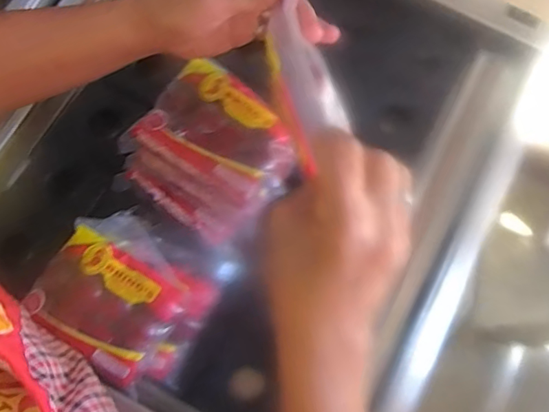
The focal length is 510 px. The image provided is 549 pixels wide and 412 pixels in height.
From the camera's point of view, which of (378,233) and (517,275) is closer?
(378,233)

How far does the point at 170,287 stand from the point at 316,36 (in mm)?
260

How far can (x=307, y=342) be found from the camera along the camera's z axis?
0.864 feet

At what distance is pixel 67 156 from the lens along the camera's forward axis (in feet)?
1.91

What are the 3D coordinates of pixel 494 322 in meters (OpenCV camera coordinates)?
(0.553, 0.291, 1.273)

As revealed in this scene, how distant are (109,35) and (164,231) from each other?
0.22 m

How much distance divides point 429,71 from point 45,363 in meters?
0.52

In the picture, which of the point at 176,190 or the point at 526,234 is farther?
the point at 526,234

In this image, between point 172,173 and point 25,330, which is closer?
point 25,330

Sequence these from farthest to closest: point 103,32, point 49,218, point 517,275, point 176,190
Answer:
point 517,275 > point 49,218 > point 176,190 > point 103,32

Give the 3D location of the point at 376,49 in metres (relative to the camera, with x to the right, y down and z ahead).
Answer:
(0.129, -0.198, 0.643)

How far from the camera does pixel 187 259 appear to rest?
20.55 inches

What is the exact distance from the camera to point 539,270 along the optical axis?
1.26m

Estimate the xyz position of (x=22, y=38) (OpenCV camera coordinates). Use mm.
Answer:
(-181, -120, 364)

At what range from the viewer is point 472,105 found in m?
0.59

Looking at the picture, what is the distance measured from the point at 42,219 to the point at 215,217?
21.1cm

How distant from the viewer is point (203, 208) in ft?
1.67

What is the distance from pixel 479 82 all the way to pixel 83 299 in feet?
1.61

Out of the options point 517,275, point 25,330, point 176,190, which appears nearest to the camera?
point 25,330

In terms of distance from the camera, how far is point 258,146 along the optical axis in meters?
0.48

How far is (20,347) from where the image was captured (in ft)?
1.03

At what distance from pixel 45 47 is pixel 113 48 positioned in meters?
0.05

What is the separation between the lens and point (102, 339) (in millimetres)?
451
